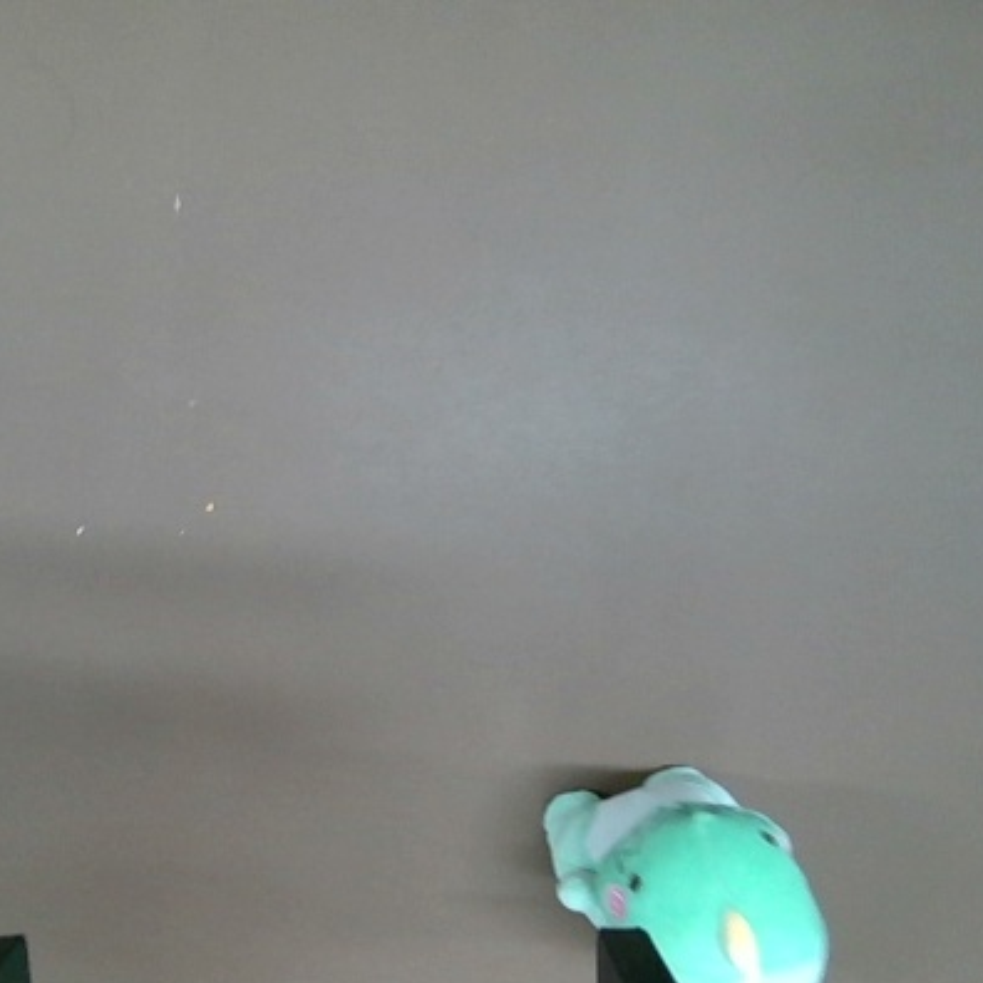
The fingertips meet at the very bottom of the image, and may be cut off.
Estimate the straight-line distance from the gripper tips to the green plush toy at (661, 857). In centimetres, please. No need to be exact. About 33 cm
